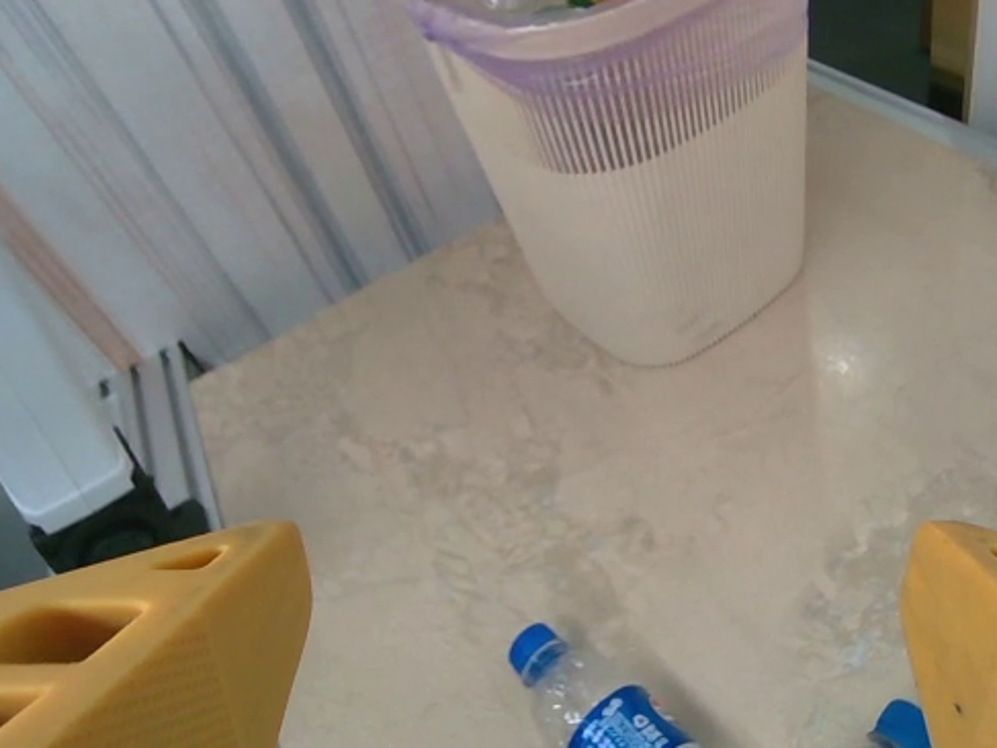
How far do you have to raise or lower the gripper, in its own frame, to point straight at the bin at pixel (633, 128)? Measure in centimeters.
For the arm to point straight at the bin at pixel (633, 128), its up/down shift in the end effector's frame is 6.9 cm down.
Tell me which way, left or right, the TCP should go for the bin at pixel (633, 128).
For the bin at pixel (633, 128), it's right.
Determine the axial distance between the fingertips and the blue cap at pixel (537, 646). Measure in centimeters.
Close to 23.7 cm.
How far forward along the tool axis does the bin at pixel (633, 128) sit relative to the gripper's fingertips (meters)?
It's 0.397 m.
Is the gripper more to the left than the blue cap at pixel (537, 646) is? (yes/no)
no
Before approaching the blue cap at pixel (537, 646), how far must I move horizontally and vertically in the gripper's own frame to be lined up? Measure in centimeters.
The gripper should go 3.8 cm left and 31.9 cm down.
